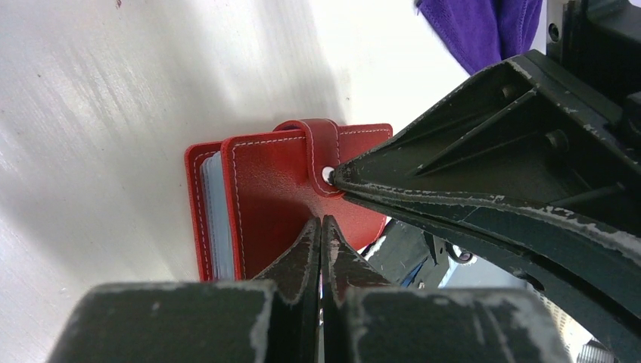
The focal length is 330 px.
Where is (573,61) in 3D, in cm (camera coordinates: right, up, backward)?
(8.0, 3.8, -10.2)

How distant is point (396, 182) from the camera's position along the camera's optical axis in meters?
0.121

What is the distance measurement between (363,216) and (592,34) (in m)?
0.119

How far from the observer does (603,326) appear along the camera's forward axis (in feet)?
0.270

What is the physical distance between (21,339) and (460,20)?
0.329 metres

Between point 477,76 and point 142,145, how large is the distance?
0.404ft

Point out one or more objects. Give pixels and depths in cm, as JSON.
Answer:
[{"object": "snap", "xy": [325, 176], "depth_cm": 14.4}]

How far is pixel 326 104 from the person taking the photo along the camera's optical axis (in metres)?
0.180

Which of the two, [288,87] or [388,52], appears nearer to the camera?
[288,87]

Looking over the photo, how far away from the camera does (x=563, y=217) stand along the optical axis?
7.2 cm

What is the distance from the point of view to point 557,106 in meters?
0.091

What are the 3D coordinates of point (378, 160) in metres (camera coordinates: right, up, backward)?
(0.024, 0.009, -0.134)

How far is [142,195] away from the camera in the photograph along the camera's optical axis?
119 millimetres

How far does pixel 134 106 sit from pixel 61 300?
0.221 feet

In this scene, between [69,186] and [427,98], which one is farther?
[427,98]

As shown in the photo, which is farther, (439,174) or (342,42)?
(342,42)

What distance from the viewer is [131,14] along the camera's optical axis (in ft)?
0.356

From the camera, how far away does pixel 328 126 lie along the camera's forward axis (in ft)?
0.480
